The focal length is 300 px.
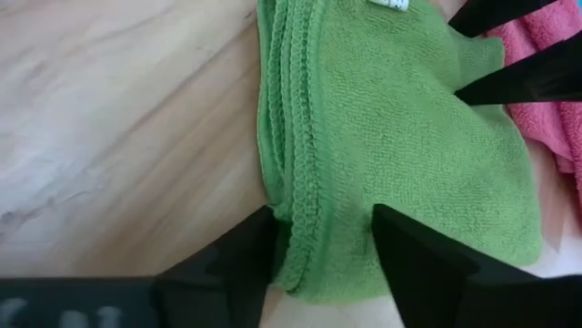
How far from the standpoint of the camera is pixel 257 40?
0.106 m

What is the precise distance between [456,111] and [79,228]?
5.95 inches

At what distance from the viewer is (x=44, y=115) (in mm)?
74

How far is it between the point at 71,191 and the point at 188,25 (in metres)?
0.061

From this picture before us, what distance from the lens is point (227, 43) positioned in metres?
0.101

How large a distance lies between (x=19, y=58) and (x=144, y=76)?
0.092 feet

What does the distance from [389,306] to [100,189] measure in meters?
0.111

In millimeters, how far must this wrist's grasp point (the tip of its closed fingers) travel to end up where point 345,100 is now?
45

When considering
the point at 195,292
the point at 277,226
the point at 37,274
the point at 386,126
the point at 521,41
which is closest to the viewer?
the point at 195,292

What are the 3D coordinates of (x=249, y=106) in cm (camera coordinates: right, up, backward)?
(-1.5, 2.1, -10.0)

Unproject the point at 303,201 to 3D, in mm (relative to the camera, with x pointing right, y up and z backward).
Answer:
(3, -11, -91)

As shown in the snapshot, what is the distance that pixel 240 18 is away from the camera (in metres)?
0.105

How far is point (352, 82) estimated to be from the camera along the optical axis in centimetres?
11.5

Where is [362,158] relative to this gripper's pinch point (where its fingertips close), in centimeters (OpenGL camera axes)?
(1.6, 2.2, -0.1)

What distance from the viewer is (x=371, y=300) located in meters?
0.113

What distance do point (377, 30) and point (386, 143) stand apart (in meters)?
0.050

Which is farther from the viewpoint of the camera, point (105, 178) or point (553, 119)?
point (553, 119)

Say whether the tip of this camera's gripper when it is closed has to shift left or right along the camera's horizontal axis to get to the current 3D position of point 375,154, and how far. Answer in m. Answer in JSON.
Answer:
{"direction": "right", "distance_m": 0.021}

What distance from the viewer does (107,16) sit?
0.085 meters

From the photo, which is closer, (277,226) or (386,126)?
(277,226)

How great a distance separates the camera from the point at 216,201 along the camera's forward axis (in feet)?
0.300

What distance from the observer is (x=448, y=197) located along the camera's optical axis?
0.129 m

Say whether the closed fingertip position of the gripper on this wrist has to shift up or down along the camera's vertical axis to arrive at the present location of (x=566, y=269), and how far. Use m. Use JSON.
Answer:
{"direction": "down", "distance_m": 0.047}

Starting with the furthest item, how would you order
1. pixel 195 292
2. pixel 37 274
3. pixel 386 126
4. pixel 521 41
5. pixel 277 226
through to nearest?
pixel 521 41, pixel 386 126, pixel 277 226, pixel 37 274, pixel 195 292

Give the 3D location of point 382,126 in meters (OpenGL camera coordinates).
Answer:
(0.035, 0.016, -0.118)

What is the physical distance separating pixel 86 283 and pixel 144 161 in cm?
5.4

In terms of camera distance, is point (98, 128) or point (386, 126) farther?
point (386, 126)
